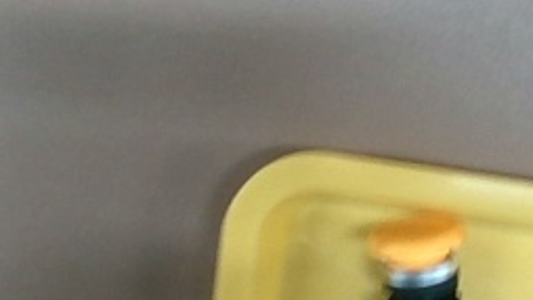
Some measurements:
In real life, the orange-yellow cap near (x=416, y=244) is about 3.5 cm long.
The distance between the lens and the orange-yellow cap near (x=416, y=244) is 30.9 cm.
